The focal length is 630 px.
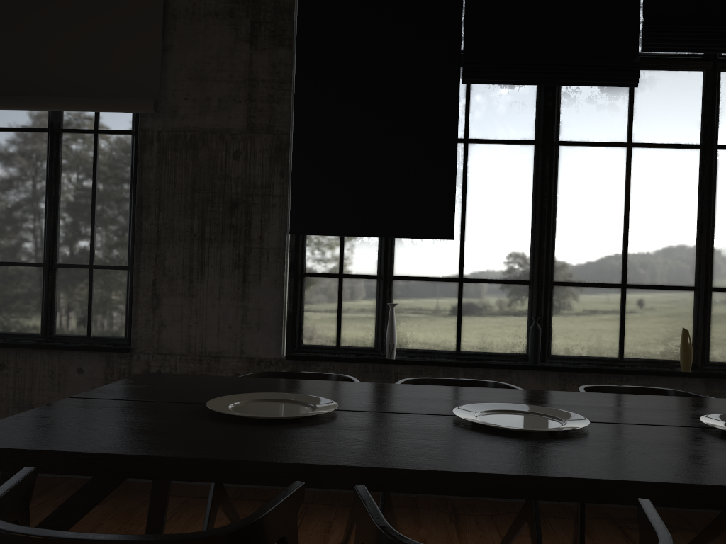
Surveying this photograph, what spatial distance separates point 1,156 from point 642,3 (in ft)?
16.3

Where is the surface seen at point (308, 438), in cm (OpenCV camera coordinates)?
(-18, 49, 209)

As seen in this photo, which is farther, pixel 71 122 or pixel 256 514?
pixel 71 122

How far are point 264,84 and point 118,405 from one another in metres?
2.92

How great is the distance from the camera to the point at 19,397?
15.6 feet

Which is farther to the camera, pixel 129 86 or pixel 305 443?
pixel 129 86

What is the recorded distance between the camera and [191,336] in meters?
4.68

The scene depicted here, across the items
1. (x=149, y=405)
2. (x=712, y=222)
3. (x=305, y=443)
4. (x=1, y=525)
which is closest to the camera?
(x=1, y=525)

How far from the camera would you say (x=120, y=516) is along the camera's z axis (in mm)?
3989

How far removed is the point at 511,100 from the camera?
4650 millimetres

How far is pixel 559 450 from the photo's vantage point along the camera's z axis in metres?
2.06

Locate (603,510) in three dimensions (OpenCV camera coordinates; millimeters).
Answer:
(1704, 1545, 4448)

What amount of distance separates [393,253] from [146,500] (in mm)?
2455

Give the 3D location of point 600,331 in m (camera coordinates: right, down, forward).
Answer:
(1.75, 0.29, 4.62)

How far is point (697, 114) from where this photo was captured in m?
4.58

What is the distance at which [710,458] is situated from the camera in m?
2.02

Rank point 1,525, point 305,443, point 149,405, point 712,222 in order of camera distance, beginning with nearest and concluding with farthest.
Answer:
point 1,525 < point 305,443 < point 149,405 < point 712,222

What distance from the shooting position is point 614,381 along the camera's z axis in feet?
14.8

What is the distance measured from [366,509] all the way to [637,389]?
8.97 feet

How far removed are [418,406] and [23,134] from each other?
3.94 metres

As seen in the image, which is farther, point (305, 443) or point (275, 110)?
point (275, 110)

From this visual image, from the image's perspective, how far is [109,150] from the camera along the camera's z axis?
481 cm

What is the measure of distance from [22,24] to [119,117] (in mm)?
960
